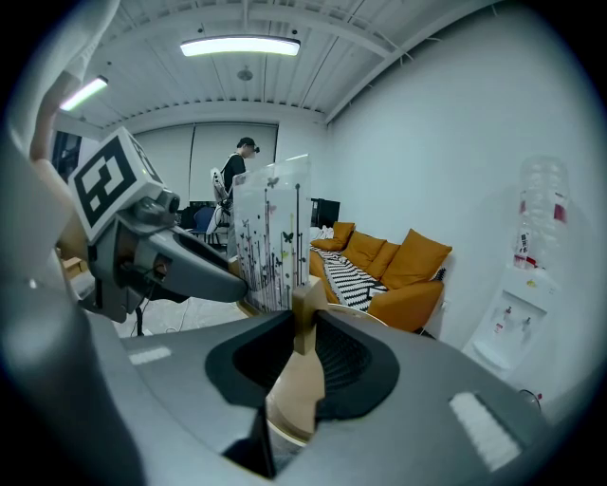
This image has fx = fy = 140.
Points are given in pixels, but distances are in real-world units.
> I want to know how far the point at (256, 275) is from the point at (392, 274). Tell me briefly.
1.12m
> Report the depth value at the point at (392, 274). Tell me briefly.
Close to 0.97m.
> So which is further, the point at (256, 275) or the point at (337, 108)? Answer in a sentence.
The point at (337, 108) is the farther one.
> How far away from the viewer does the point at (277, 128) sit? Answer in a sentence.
It's 2.36m away.
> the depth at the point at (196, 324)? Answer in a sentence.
I'd estimate 0.88m.
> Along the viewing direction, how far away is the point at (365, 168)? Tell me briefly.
About 1.57m from the camera.
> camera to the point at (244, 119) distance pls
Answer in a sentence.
I'd say 2.10m.
